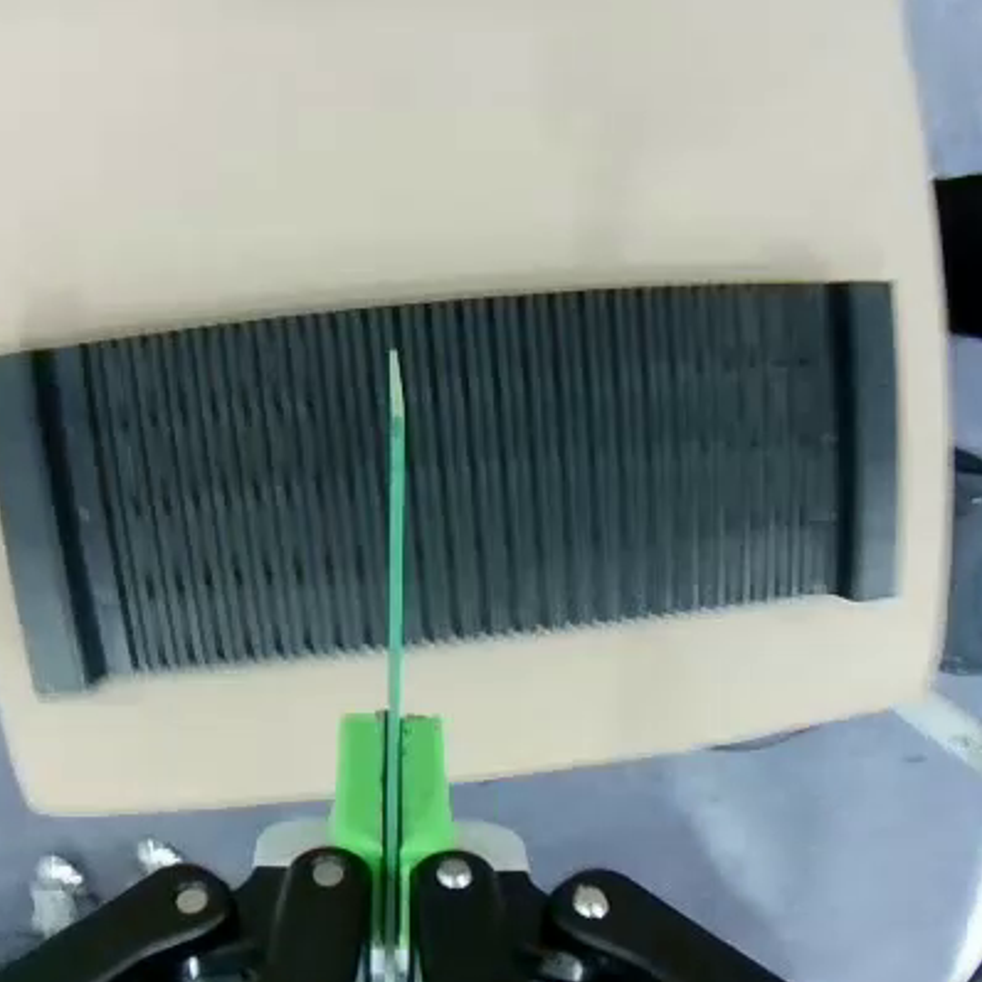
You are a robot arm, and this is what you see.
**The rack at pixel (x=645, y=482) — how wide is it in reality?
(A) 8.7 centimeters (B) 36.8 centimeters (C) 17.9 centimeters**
C

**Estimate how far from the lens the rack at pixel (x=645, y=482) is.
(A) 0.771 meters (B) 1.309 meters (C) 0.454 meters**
C

